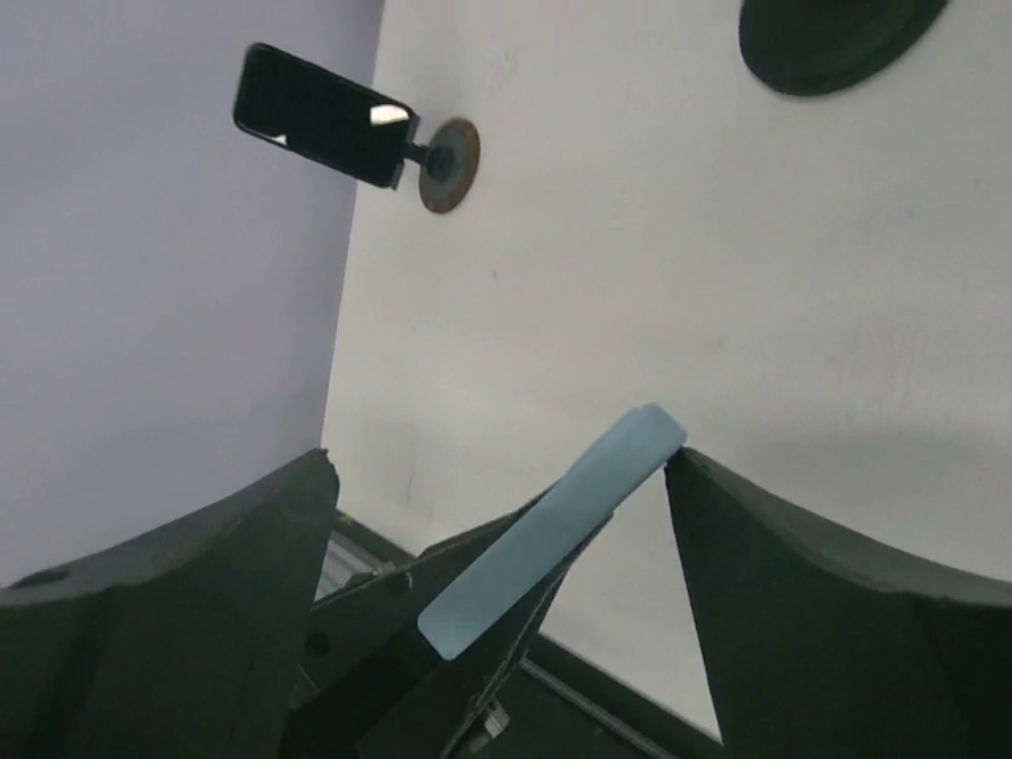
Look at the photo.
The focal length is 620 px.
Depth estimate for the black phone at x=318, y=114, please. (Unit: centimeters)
Around 53.1cm.
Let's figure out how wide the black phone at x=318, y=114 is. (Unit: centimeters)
Around 7.5cm.
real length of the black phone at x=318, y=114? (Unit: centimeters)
Around 14.7cm.
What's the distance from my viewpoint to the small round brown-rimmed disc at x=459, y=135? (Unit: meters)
Around 0.586m.
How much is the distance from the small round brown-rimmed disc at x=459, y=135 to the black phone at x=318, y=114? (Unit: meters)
Around 0.130m.
